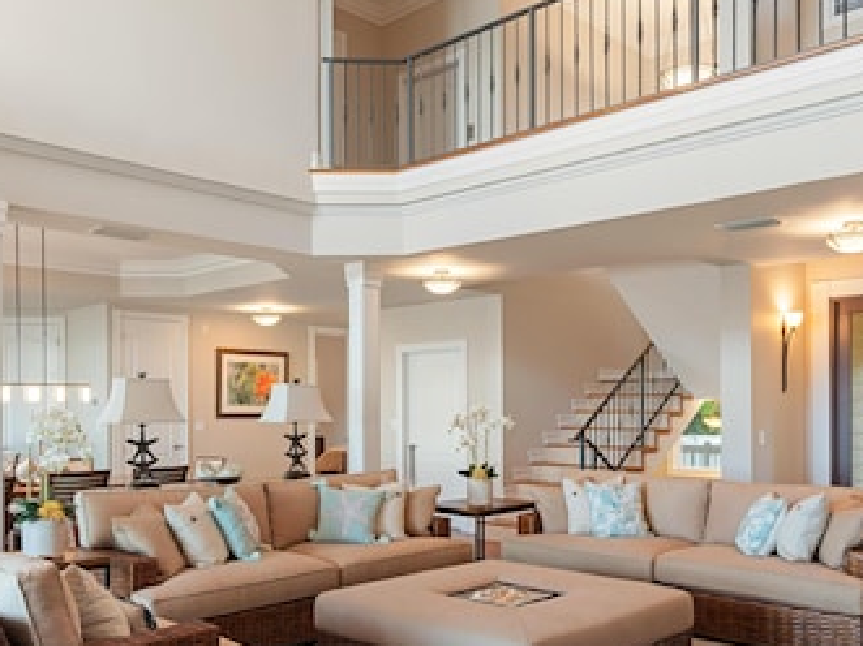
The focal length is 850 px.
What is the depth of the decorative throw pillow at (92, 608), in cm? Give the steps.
Edge pixels: (74, 564), (100, 641)
True size ≈ 27.5 cm
Size in the image = √((100 − 74)² + (641 − 564)²) = 81 px
Distance = focal length × true size / size in the image = 850 × 27.5 / 81 = 288.6 cm
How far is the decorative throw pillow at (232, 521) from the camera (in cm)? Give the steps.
Edge pixels: (222, 494), (252, 560)
True size ≈ 40.6 cm
Size in the image = √((252 − 222)² + (560 − 494)²) = 72 px
Distance = focal length × true size / size in the image = 850 × 40.6 / 72 = 479.3 cm
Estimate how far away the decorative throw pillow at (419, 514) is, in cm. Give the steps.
Edge pixels: (421, 486), (421, 535)
True size ≈ 33.7 cm
Size in the image = 535 − 486 = 49 px
Distance = focal length × true size / size in the image = 850 × 33.7 / 49 = 584.6 cm
